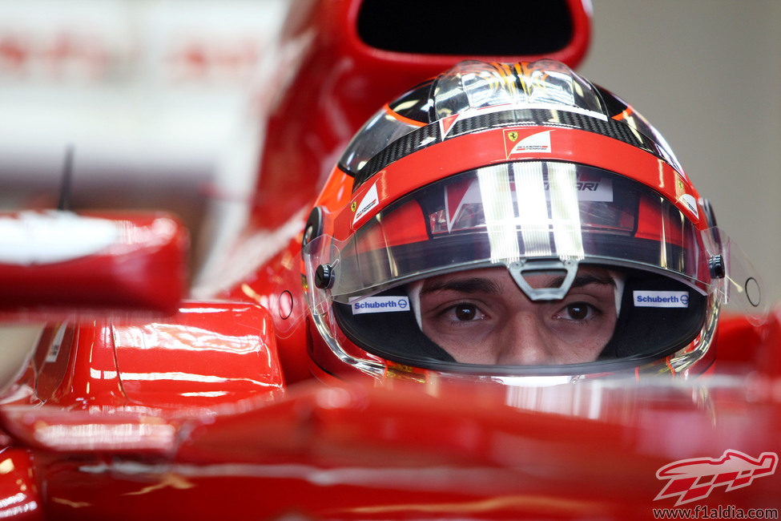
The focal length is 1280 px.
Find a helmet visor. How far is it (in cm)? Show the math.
Pixel: (518, 228)
Endpoints: (313, 244), (688, 219)
Size in pixels = √((688 - 313)² + (244 - 219)²) = 376 px
True size ≈ 22.6 cm
Distance = focal length · true size / size in pixels = 1280 · 22.6 / 376 = 76.9 cm
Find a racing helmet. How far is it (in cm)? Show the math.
Pixel: (513, 236)
Endpoints: (308, 226), (734, 248)
Size in pixels = √((734 - 308)² + (248 - 226)²) = 427 px
True size ≈ 26.5 cm
Distance = focal length · true size / size in pixels = 1280 · 26.5 / 427 = 79.4 cm
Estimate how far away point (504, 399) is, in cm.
53.9
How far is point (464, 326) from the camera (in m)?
0.808
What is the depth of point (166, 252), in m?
0.588
